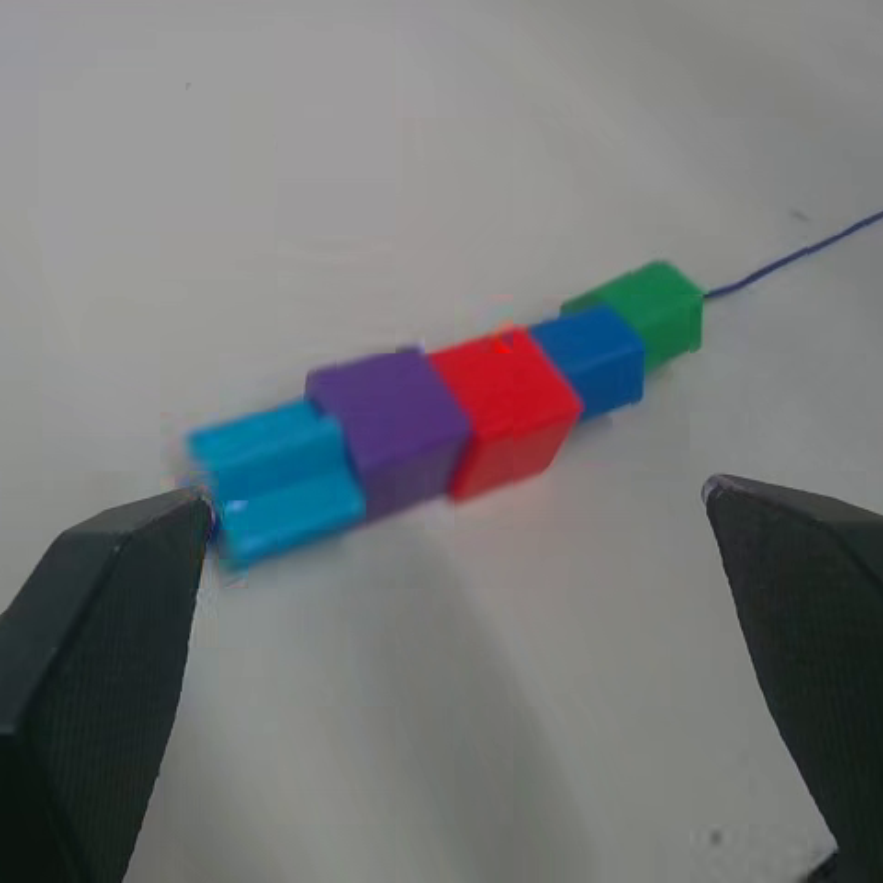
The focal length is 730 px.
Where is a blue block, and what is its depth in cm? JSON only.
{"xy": [308, 510], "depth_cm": 16.3}
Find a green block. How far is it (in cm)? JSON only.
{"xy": [655, 298], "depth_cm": 21.2}
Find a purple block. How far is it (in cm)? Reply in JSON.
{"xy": [405, 427], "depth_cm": 16.9}
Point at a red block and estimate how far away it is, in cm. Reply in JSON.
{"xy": [519, 405], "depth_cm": 17.7}
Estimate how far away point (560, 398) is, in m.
0.180
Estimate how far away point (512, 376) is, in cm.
18.3
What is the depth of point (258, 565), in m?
0.174
